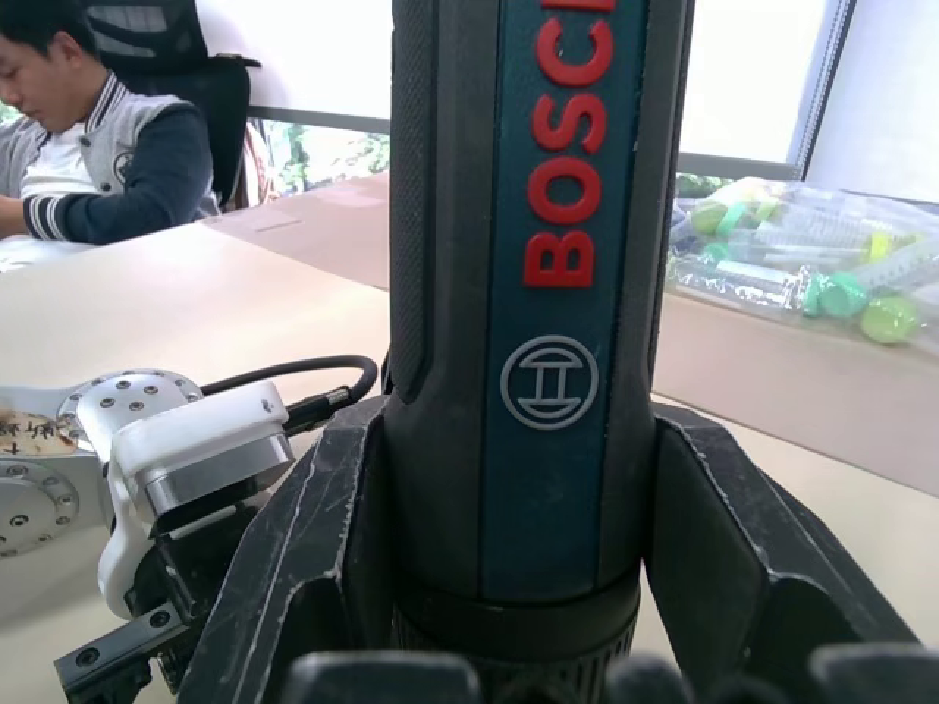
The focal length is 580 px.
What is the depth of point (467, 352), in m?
0.07
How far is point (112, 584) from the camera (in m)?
0.19
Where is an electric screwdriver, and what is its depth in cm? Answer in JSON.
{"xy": [536, 110], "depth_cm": 6.1}
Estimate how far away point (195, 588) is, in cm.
16.6
